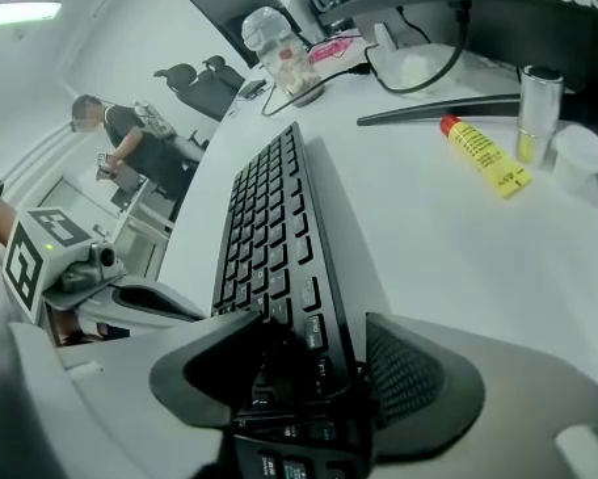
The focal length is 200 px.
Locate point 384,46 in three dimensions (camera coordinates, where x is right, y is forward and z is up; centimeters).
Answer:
(16.3, 25.7, 37.1)

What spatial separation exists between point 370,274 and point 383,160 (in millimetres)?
101

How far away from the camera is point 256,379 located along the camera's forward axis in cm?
11.3

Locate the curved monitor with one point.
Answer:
[551,5]

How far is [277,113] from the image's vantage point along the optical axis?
1.250 feet

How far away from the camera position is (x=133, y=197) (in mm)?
2202

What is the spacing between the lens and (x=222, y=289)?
0.162 meters

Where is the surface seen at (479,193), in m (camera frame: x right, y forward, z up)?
(0.114, 0.095, 0.026)

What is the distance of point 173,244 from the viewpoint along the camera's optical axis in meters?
0.361

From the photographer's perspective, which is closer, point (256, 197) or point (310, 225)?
point (310, 225)

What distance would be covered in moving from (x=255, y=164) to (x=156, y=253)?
3.485 meters

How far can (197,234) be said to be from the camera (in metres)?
0.308

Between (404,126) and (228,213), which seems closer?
(404,126)

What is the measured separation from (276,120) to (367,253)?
1.181 ft

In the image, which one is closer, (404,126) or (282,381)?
(282,381)

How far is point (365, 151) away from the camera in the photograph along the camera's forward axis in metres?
0.174

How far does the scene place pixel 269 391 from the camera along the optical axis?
107mm

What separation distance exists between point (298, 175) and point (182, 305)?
0.153m

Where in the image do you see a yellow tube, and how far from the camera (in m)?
(484, 155), 0.092 m
